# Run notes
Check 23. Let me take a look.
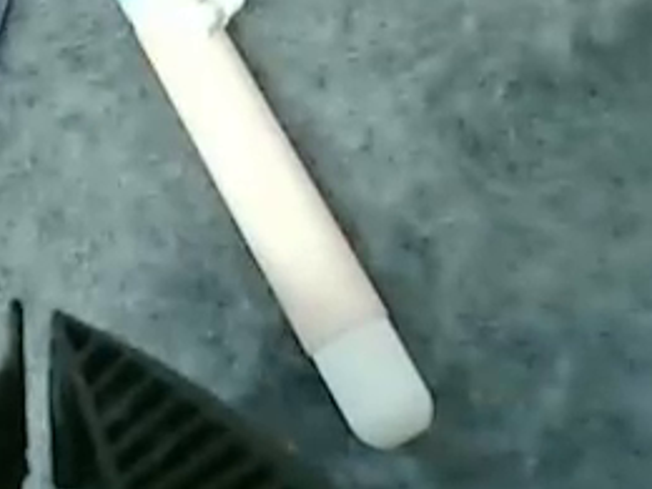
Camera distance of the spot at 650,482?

15.4 cm.

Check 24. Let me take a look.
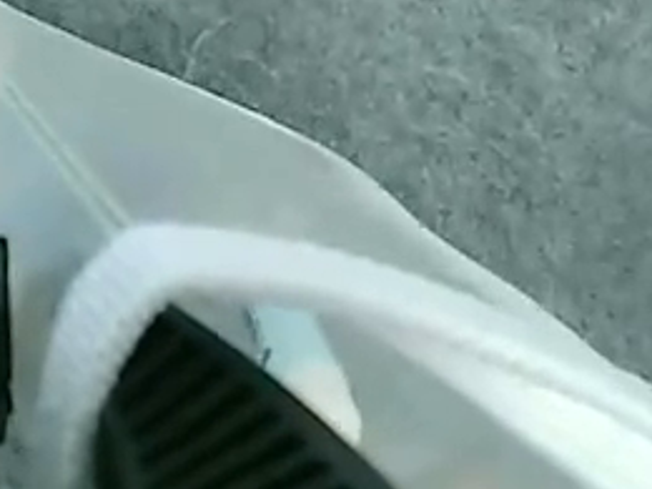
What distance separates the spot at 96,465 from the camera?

10.8 cm.

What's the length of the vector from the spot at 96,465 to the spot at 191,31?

22.3 cm.

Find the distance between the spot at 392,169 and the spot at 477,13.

6.1 cm.

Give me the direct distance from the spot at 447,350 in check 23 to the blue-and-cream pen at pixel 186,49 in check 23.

5.3 cm.

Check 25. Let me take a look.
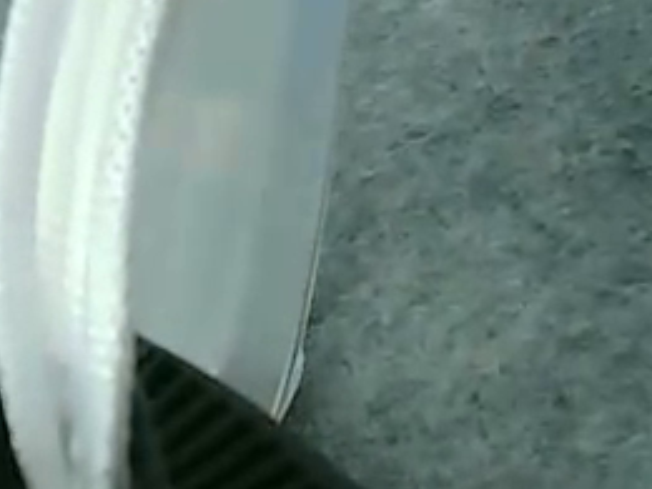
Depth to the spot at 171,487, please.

10.3 cm.

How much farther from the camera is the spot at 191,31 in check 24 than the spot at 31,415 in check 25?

19.8 cm.

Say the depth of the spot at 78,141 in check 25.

12.0 cm.

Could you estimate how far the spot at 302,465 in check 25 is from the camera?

10.7 cm.

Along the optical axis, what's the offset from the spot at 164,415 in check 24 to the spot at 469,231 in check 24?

24.6 cm.

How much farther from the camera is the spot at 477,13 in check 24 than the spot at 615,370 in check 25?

9.7 cm.

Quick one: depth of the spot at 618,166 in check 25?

29.5 cm.

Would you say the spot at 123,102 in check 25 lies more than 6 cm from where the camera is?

Yes.

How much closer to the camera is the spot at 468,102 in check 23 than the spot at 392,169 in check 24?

17.8 cm.

